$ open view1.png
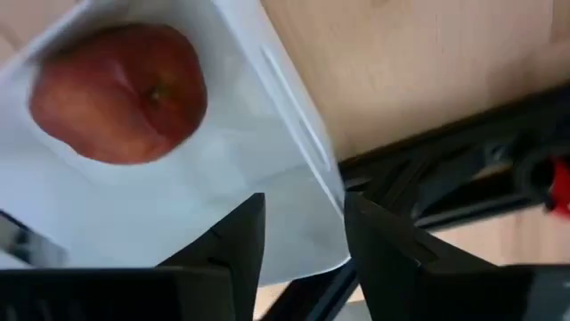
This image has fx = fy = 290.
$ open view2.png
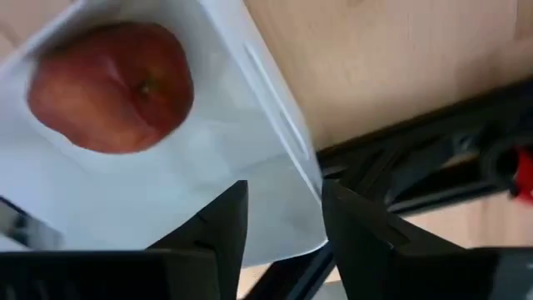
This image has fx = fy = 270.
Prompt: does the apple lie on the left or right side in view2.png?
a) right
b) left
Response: b

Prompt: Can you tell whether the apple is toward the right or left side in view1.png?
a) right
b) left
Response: b

